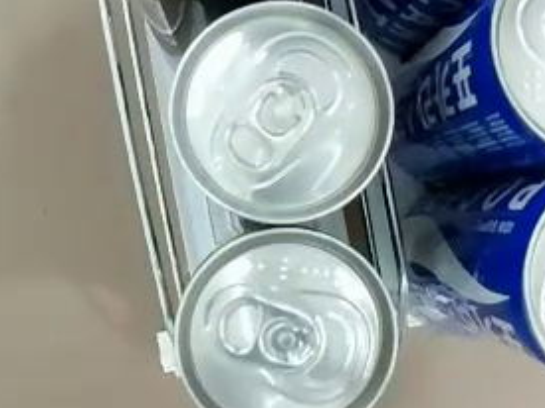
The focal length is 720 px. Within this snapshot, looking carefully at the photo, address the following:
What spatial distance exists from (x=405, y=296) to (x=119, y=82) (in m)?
0.143

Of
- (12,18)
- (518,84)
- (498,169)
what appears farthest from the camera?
(12,18)

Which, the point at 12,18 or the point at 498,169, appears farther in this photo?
the point at 12,18

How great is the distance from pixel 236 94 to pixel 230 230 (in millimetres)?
110

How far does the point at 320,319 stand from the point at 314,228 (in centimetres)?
2.4

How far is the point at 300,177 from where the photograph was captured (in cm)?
16.3

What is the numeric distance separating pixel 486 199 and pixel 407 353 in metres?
0.120

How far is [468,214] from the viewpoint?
19.8 centimetres

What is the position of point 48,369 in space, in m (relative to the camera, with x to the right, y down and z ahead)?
(-0.094, 0.069, 0.286)

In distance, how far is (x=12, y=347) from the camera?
11.22 inches

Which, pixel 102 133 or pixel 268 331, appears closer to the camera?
pixel 268 331

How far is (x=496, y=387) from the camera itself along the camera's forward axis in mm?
294

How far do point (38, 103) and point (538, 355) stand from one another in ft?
0.717

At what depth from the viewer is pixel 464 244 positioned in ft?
0.625

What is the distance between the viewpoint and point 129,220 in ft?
0.942

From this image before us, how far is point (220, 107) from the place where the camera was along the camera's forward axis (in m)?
0.163

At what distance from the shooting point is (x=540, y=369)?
11.62 inches

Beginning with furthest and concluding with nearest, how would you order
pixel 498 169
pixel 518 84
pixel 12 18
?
pixel 12 18 → pixel 498 169 → pixel 518 84

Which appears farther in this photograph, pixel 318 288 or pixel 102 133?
pixel 102 133

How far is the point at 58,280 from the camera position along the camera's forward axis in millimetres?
286

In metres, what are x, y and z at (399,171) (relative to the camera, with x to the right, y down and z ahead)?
(0.050, -0.013, 0.278)

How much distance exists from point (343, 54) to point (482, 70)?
0.106 feet

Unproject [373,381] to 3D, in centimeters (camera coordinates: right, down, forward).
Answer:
(2.4, 4.2, 16.4)
